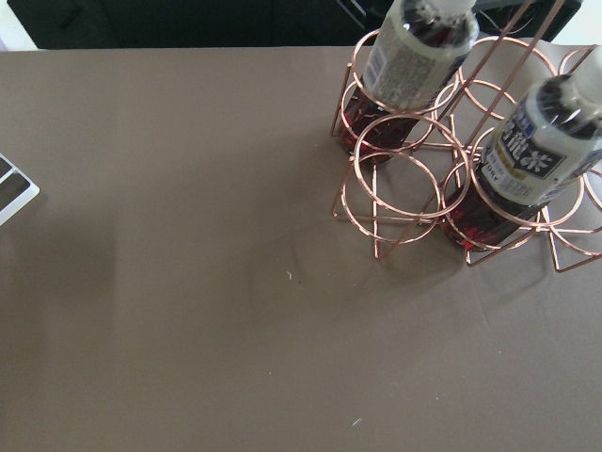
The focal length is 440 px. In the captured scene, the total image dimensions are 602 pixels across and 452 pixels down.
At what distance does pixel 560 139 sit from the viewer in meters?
0.269

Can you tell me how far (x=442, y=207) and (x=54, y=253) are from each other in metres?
0.346

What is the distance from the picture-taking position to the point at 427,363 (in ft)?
1.219

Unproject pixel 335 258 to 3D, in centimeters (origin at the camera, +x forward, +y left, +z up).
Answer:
(39.2, -3.0, -2.7)

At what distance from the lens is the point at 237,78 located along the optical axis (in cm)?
44.0

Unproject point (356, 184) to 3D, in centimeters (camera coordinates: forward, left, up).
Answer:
(41.7, -5.3, 4.2)

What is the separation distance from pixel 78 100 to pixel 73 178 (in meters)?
0.082

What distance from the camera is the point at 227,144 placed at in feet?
1.368

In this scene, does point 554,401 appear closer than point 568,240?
Yes

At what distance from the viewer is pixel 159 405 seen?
343mm

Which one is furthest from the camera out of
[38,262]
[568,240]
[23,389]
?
[568,240]

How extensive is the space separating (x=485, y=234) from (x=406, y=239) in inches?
2.69

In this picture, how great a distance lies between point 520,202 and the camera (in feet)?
1.057

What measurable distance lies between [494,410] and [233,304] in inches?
9.27

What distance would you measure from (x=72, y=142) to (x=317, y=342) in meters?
0.286

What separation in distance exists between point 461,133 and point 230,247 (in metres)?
0.257

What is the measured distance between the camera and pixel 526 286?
401 mm

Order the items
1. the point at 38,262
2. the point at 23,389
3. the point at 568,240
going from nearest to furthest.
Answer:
the point at 23,389
the point at 38,262
the point at 568,240

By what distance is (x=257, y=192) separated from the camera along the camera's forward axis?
1.329 feet

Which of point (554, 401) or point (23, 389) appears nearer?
point (23, 389)

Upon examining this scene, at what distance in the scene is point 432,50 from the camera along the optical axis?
30.2 cm

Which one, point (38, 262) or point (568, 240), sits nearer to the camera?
point (38, 262)

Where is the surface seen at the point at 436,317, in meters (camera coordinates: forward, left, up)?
(0.385, -0.119, -0.078)
